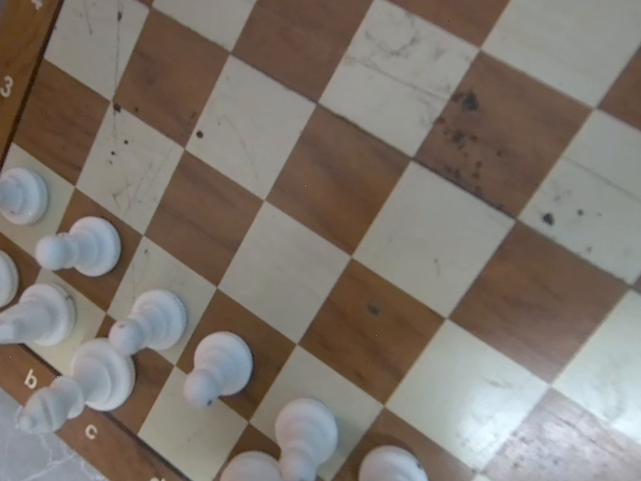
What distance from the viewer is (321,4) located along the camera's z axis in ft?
0.362

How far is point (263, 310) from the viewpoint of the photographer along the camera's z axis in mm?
115

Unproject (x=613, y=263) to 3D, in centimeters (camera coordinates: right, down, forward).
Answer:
(6.0, 0.5, 10.9)

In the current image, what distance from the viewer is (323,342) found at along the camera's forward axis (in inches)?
4.50

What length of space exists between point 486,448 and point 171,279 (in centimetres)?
8.8

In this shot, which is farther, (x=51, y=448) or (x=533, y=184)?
(x=51, y=448)

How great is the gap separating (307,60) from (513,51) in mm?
44

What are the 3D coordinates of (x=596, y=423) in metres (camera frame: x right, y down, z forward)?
(0.059, 0.038, 0.111)

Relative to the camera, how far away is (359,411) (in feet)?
0.376

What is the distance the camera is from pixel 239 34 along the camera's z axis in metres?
0.112

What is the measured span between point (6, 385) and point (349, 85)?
0.443 ft

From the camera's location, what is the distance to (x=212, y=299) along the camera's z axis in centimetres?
11.6

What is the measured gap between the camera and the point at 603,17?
0.350 ft

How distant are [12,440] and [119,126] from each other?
121mm

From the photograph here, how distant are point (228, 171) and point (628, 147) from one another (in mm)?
86

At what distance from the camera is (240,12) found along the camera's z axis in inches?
4.39

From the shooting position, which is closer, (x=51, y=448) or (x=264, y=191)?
(x=264, y=191)

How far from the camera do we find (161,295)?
11.2cm

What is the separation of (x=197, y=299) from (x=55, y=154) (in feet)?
0.193

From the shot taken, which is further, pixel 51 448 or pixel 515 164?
pixel 51 448

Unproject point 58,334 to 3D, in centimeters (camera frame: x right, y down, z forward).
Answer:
(-7.7, 2.6, 11.5)
